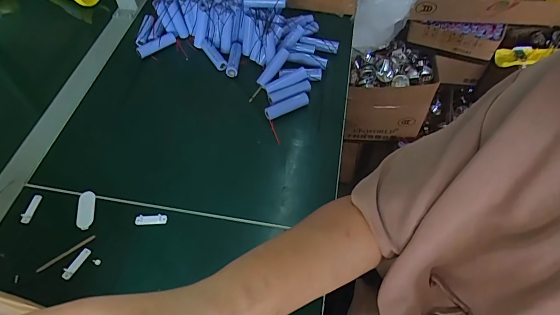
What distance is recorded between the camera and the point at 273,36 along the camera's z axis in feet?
1.725

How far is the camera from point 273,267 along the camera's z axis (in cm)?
26.7

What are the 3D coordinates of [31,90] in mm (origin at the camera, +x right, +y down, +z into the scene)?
(-680, -184, 1010)

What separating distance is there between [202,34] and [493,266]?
520mm

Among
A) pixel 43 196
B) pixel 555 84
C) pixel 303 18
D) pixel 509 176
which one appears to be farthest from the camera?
pixel 303 18

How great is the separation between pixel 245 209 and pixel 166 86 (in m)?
0.292

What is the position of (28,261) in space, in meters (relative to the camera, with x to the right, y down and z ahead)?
(-0.287, 0.118, 0.422)

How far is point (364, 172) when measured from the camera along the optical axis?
1227mm

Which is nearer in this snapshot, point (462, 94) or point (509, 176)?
point (509, 176)

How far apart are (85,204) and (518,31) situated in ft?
3.615

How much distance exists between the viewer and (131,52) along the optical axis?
613 mm

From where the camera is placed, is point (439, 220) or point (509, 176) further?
point (439, 220)

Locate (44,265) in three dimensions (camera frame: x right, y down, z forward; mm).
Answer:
(-266, 122, 417)

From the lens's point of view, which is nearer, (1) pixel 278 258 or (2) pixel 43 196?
(1) pixel 278 258

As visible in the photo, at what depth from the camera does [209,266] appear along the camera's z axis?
0.421 metres

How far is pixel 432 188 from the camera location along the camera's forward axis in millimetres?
273

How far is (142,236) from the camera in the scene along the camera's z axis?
1.430 ft

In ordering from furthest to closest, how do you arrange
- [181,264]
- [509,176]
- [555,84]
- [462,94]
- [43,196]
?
1. [462,94]
2. [43,196]
3. [181,264]
4. [509,176]
5. [555,84]

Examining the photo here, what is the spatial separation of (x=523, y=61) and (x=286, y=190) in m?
0.826

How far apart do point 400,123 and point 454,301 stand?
811mm

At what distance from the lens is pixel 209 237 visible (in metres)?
0.436

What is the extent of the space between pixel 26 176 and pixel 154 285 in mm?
241

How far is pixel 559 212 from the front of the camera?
0.648 ft
